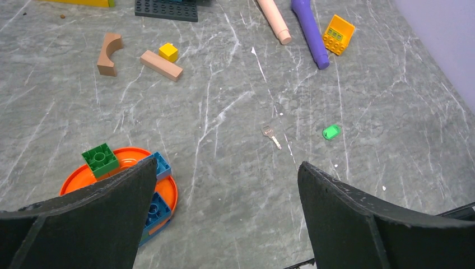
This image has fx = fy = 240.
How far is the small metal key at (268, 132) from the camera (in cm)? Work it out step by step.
Real size ≈ 4.3 cm
Opposite edges: (262, 126), (279, 143)
Size in pixels = √((279 − 262)² + (143 − 126)²) = 24 px
Distance = focal length × real size / size in pixels = 240 × 4.3 / 24 = 43.0 cm
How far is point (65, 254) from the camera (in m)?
0.072
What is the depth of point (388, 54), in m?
0.674
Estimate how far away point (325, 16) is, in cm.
67.3
